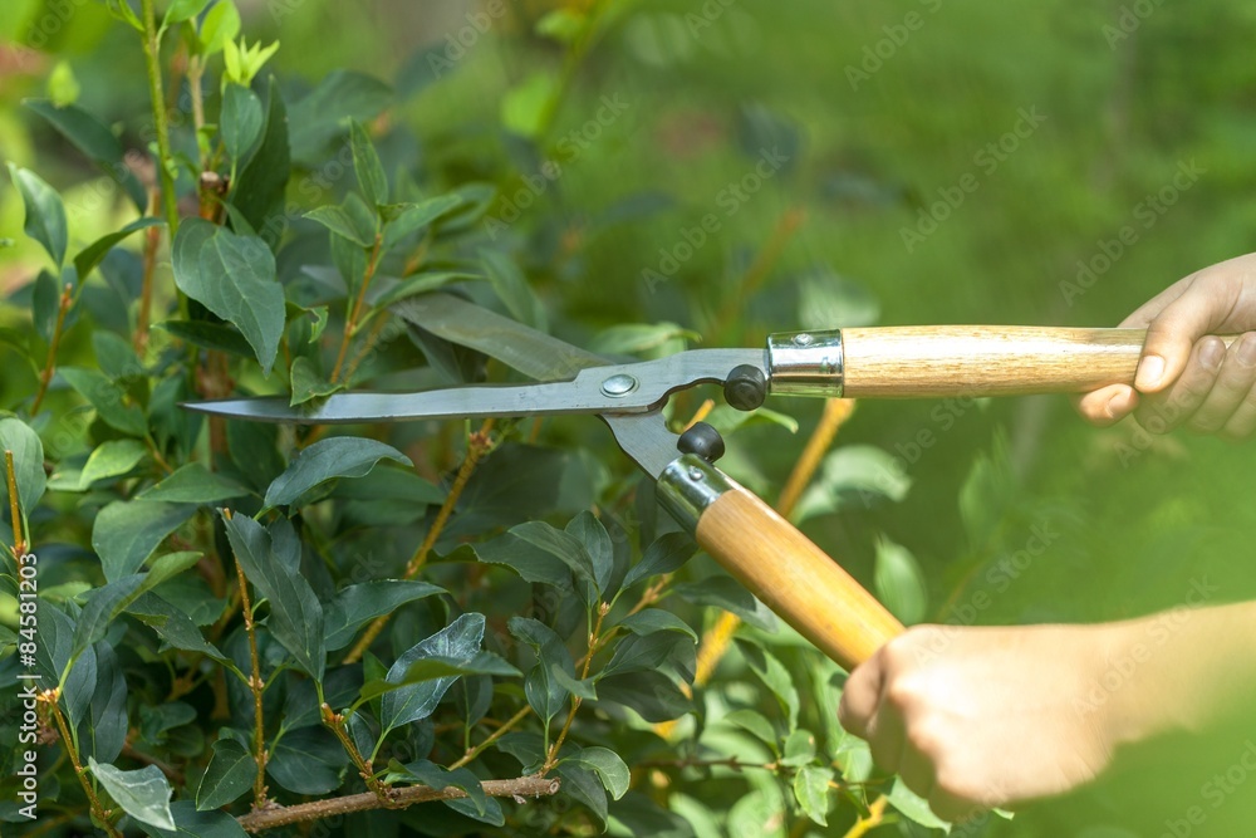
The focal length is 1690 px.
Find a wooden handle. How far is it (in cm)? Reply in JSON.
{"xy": [985, 359], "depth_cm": 71.7}
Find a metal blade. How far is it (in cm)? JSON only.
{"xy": [511, 400], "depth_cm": 72.0}
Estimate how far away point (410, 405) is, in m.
0.722
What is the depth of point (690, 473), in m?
0.685
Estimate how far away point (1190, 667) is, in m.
0.590
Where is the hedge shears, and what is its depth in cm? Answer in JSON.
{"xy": [742, 385], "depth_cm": 72.2}
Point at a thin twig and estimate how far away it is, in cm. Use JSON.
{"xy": [255, 691], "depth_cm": 64.6}
